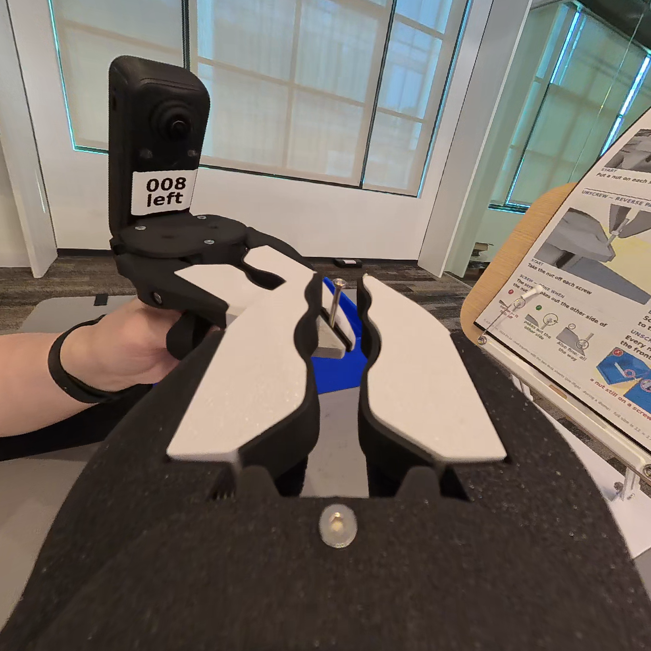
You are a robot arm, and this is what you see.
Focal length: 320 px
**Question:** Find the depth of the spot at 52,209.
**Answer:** 2.28 meters

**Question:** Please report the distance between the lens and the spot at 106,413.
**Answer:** 0.38 meters

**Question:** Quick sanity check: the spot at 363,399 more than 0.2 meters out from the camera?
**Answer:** nope

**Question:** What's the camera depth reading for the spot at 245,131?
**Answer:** 2.51 meters

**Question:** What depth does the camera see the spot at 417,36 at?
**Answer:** 2.59 meters

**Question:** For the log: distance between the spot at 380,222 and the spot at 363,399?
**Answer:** 3.45 meters

